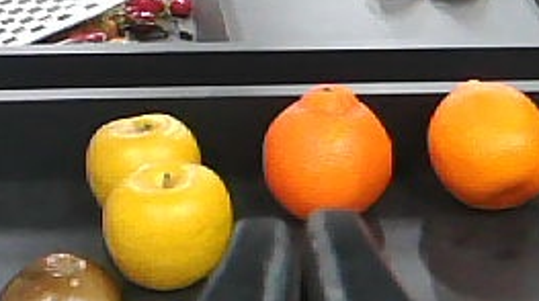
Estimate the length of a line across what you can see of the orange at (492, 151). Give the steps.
True size ≈ 9.0 cm
Edge pixels: (492, 82), (492, 207)
Size in pixels = 207 − 82 = 125 px
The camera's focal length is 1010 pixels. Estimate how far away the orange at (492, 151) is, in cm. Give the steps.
Depth = focal length × true size ÷ size in pixels = 1010 × 9.0 ÷ 125 = 72.7 cm
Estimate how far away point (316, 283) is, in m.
0.10
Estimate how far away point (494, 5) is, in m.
1.26
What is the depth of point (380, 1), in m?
1.26
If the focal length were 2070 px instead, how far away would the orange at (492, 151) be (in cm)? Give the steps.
Depth = focal length × true size ÷ size in pixels = 2070 × 9.0 ÷ 125 = 149.0 cm
